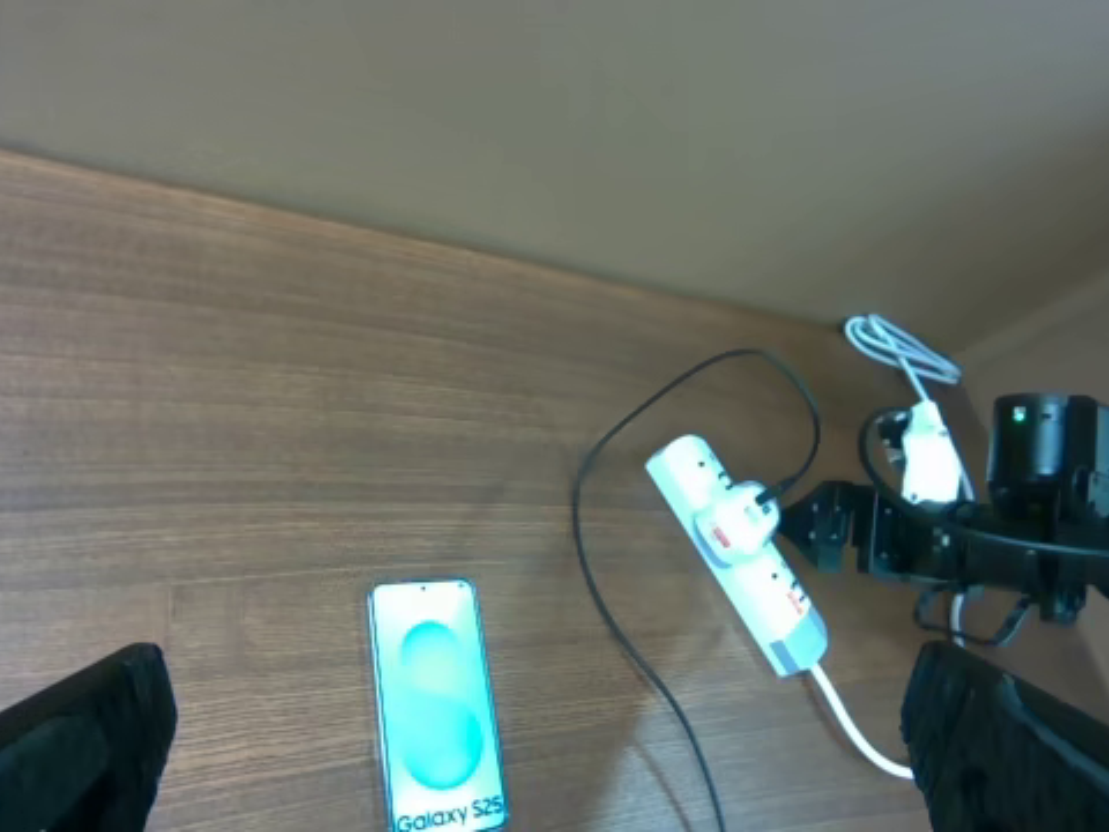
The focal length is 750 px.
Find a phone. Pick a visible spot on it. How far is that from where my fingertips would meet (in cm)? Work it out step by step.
Where the fingertips would meet: at (533, 683), depth ≈ 9.5 cm
Phone: at (435, 701), depth ≈ 44.1 cm
Ahead = object depth - fingertip depth = 44.1 - 9.5 = 34.6 cm
Right of the fingertips ≈ -6.1 cm
Down from the fingertips ≈ 13.3 cm
Distance = √(ahead² + right² + down²) = √(34.6² + (-6.1)² + 13.3²) = 37.6 cm
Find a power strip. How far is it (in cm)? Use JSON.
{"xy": [758, 581], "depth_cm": 59.8}
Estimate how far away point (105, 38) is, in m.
0.42
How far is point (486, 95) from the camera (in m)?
0.51
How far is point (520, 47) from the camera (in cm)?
47.8
